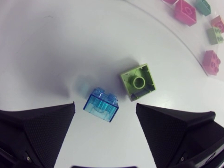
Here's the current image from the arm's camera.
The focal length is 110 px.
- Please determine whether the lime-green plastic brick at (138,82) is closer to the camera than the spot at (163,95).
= yep
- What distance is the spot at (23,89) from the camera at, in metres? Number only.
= 0.128
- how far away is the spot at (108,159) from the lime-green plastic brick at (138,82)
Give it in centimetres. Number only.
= 13.9
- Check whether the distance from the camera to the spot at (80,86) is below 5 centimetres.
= nope
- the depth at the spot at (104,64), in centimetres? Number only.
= 12.8
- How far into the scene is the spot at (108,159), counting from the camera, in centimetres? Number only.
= 14.8
